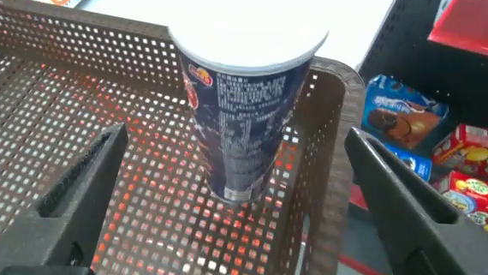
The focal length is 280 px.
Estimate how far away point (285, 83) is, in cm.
13.2
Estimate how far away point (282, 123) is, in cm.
16.8
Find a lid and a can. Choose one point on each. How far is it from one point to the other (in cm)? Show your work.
Lid: pixel (246, 35), depth ≈ 12.2 cm
Can: pixel (243, 80), depth ≈ 12.5 cm
Gap across the image ≈ 1.9 cm
Depth gap = 12.5 − 12.2 = 0.3 cm
Straight-line distance = √(gap across the image² + depth gap²) = √(1.9² + 0.3²) = 1.9 cm
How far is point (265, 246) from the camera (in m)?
0.276
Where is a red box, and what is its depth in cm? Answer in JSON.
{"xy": [460, 152], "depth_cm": 50.4}
